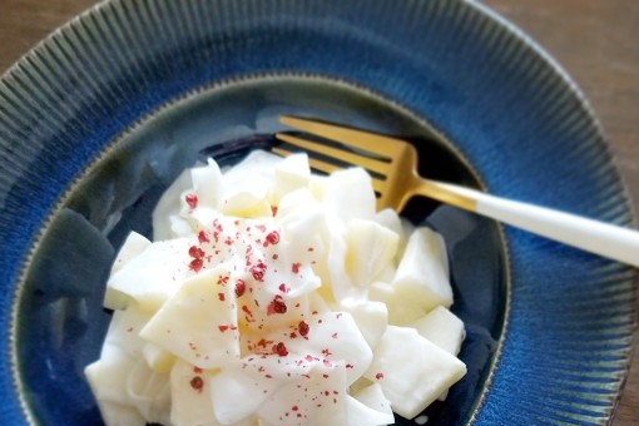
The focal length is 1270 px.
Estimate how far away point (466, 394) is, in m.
0.42
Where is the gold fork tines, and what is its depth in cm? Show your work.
Location: (350, 153)
Endpoints: (280, 118), (407, 174)
Size in pixels = √((407 - 280)² + (174 - 118)²) = 139 px
Actual size ≈ 4.9 cm
Depth = focal length × actual size / size in pixels = 1270 × 4.9 / 139 = 44.8 cm
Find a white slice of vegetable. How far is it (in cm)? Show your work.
Location: (412, 370)
Endpoints: (376, 348), (445, 390)
Size in pixels = √((445 - 376)² + (390 - 348)²) = 81 px
Actual size ≈ 2.6 cm
Depth = focal length × actual size / size in pixels = 1270 × 2.6 / 81 = 40.8 cm
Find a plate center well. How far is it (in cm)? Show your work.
Location: (84, 320)
Endpoints: (31, 417), (475, 181)
Size in pixels = √((475 - 31)² + (417 - 181)²) = 503 px
Actual size ≈ 16.6 cm
Depth = focal length × actual size / size in pixels = 1270 × 16.6 / 503 = 41.9 cm
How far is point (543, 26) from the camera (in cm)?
48.4
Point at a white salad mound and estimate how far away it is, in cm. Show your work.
Location: (277, 325)
Endpoints: (85, 370), (450, 295)
Size in pixels = √((450 - 85)² + (370 - 295)²) = 373 px
Actual size ≈ 12.0 cm
Depth = focal length × actual size / size in pixels = 1270 × 12.0 / 373 = 40.9 cm
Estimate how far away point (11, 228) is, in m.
0.41
